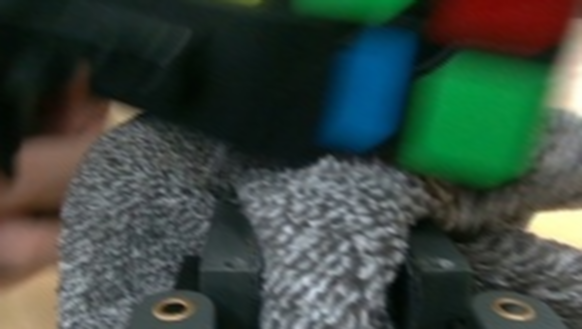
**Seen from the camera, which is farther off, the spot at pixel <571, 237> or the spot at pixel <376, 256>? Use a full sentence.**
Between the spot at pixel <571, 237> and the spot at pixel <376, 256>, the more distant from the lens is the spot at pixel <571, 237>.

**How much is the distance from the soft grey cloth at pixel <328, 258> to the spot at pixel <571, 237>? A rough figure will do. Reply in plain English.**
Straight-line distance, the soft grey cloth at pixel <328, 258> to the spot at pixel <571, 237>: 23 cm.

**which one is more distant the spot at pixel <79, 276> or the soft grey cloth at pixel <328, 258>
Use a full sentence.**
From the camera's viewpoint, the farther of the spot at pixel <79, 276> and the soft grey cloth at pixel <328, 258> is the spot at pixel <79, 276>.

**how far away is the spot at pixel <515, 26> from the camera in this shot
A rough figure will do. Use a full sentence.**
The distance from the camera to the spot at pixel <515, 26> comes out to 6 cm.

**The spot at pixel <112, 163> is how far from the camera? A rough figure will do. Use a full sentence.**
Looking through the camera, the spot at pixel <112, 163> is about 10 cm away.

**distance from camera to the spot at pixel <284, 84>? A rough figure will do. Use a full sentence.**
The distance between the lens and the spot at pixel <284, 84> is 7 cm.

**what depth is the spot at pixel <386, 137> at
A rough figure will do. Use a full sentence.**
Along the camera's viewing axis, the spot at pixel <386, 137> is 7 cm out.

